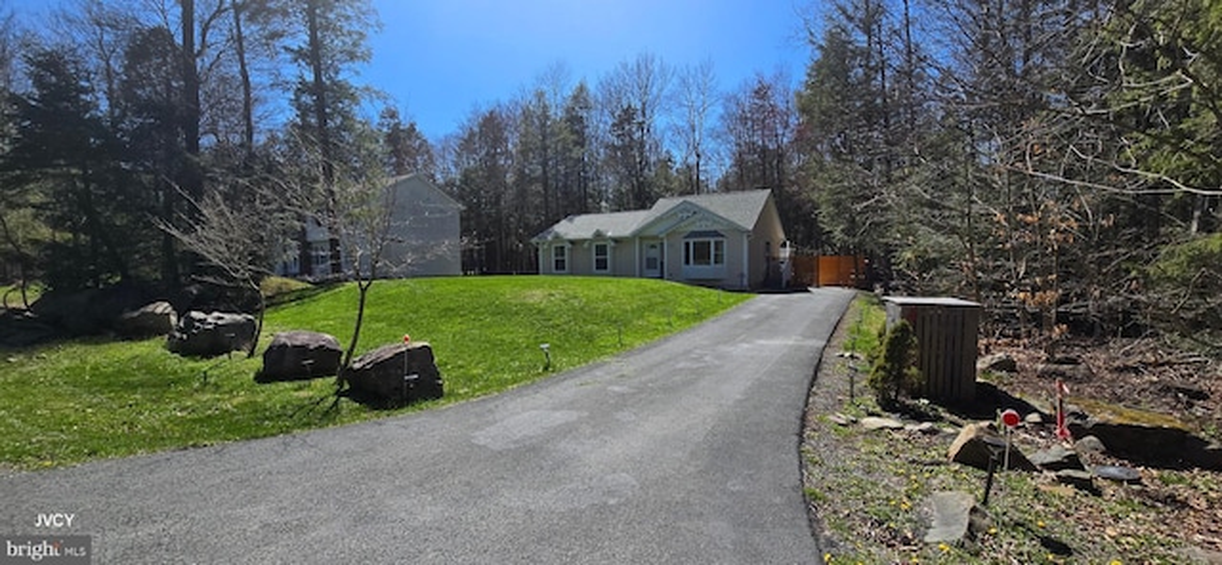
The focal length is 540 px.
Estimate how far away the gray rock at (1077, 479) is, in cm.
496.3
